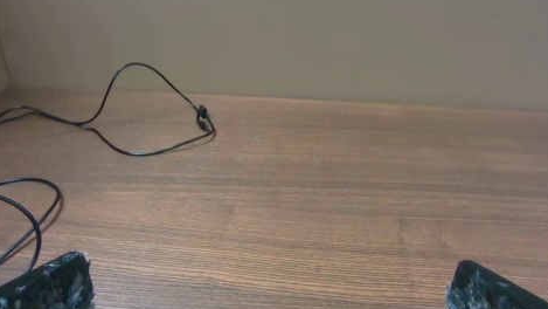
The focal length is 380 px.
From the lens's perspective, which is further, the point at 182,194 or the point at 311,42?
the point at 311,42

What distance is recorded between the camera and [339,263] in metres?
0.33

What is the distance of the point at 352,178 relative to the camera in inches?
16.96

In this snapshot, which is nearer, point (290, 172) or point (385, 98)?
point (290, 172)

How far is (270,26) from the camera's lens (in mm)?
576

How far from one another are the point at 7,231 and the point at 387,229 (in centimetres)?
35.7

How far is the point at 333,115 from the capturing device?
1.874 feet

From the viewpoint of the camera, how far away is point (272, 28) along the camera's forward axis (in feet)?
1.90

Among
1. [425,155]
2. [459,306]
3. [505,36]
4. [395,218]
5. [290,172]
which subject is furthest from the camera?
[505,36]

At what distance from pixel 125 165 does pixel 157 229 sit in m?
0.13

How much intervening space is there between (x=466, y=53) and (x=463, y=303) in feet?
1.84

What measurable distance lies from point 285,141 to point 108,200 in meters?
0.23

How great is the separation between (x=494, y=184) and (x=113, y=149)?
459 mm

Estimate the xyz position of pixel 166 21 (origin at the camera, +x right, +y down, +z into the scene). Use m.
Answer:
(-0.170, -0.210, 0.593)

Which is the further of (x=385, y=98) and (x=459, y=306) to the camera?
(x=385, y=98)

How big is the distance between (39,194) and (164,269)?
187 millimetres

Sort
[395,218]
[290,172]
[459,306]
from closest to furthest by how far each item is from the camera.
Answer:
[459,306], [395,218], [290,172]

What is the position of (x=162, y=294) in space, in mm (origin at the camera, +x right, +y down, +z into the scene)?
(-86, 108, 297)

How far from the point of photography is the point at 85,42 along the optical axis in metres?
0.63

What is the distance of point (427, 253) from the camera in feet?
1.10

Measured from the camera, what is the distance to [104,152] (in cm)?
47.6

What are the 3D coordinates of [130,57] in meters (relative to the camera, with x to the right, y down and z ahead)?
(-0.242, -0.162, 0.632)

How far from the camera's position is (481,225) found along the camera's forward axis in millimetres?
366
